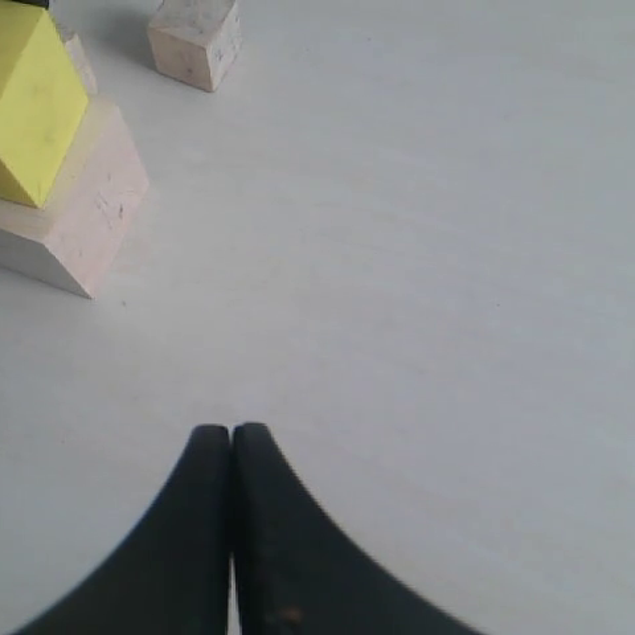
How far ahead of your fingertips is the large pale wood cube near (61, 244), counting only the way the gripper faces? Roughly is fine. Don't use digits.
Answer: twenty centimetres
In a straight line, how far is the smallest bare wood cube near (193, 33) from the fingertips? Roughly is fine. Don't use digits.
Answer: thirty-one centimetres
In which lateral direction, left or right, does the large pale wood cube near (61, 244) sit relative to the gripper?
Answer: left
